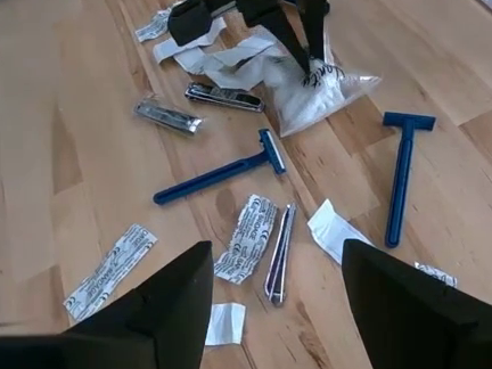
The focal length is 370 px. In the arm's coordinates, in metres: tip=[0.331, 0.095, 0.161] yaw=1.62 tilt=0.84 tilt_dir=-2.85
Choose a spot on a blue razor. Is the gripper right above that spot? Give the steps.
Blue razor: at (212, 178)
Spot straight below the gripper: (327, 319)
Error right in the image ≈ -0.085 m
Error up in the image ≈ 0.116 m
Image right, in the arm's axes = (cos(yaw), sin(yaw)) = (cos(1.62), sin(1.62)) = (-0.049, 0.999)
Image up, in the arm's axes = (-sin(yaw), cos(yaw)) = (-0.999, -0.049)
Move = error right × image right + error up × image up = -0.085 × (-0.049, 0.999) + 0.116 × (-0.999, -0.049) = (-0.112, -0.091) m
New position = tip + move = (0.331, 0.095) + (-0.112, -0.091) = (0.219, 0.004) m
Length of the move = √((-0.112)² + (-0.091)²) = 0.144 m
Lined up (within 0.02 m)? 0.144 ≥ 0.02, so no
